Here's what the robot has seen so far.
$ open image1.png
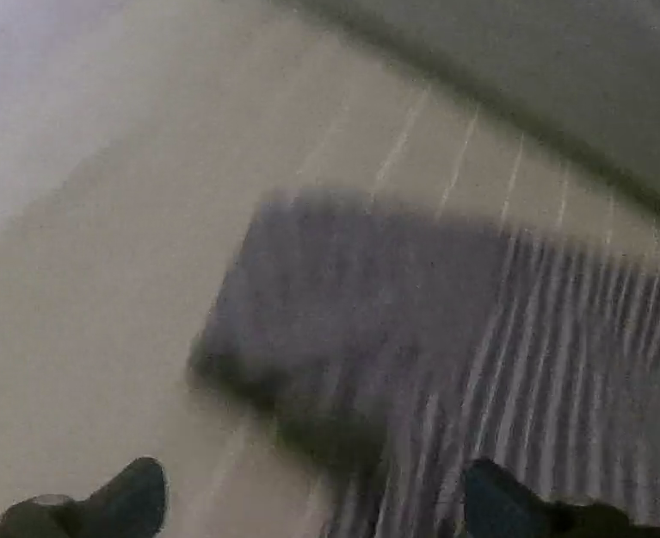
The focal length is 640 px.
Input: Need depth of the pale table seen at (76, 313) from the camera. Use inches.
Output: 10.4 inches.
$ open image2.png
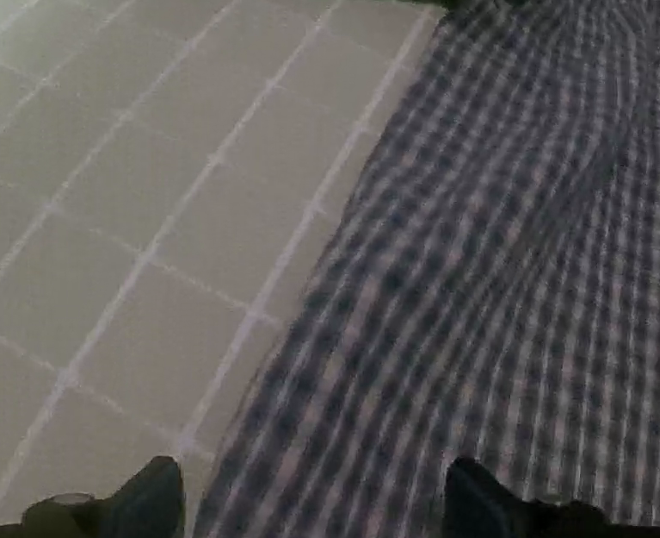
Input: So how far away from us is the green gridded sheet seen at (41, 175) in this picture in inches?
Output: 8.0 inches.
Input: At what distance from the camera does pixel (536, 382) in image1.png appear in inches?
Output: 11.9 inches.
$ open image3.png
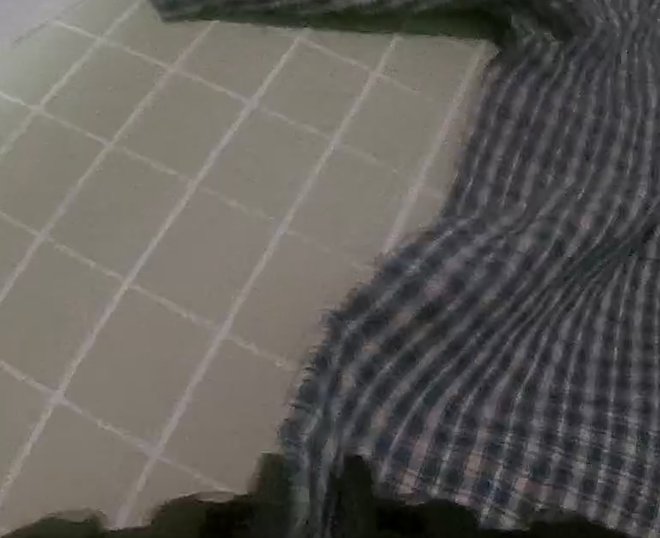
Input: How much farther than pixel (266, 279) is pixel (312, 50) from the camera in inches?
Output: 2.2 inches.
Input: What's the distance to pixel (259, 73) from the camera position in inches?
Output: 11.3 inches.
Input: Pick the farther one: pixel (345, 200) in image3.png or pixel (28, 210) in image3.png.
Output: Pixel (345, 200) in image3.png.
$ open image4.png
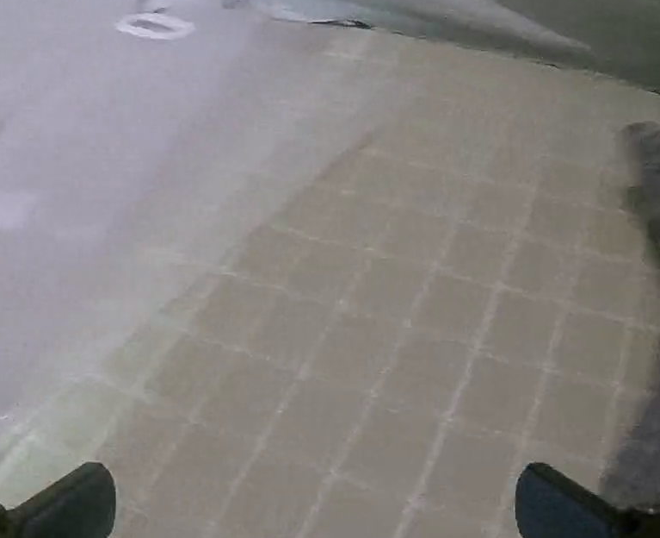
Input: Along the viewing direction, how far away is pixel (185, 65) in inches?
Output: 21.1 inches.
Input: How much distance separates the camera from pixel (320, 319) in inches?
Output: 12.6 inches.
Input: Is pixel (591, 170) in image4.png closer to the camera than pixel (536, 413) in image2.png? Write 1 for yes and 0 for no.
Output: 0
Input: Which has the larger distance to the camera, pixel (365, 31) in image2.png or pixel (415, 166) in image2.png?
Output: Pixel (365, 31) in image2.png.
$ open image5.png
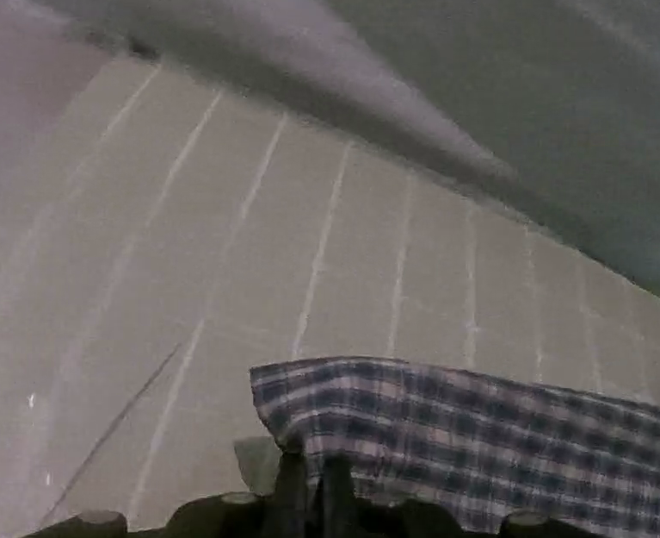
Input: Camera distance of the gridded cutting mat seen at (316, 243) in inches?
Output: 10.7 inches.
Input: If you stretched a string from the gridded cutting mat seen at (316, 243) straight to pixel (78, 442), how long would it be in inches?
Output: 5.2 inches.
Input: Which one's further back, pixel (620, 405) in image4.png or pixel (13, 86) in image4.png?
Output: Pixel (13, 86) in image4.png.
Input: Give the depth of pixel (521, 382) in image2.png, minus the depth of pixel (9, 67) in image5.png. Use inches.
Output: -2.9 inches.
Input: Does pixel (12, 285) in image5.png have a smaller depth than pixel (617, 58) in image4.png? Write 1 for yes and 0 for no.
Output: 1
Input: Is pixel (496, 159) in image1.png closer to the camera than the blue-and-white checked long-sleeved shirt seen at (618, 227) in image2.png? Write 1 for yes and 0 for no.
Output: 0
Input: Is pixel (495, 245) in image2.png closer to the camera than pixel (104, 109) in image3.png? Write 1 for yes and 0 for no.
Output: 1
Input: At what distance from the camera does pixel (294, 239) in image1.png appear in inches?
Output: 12.6 inches.
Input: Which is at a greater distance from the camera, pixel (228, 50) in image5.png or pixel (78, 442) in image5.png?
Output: Pixel (228, 50) in image5.png.
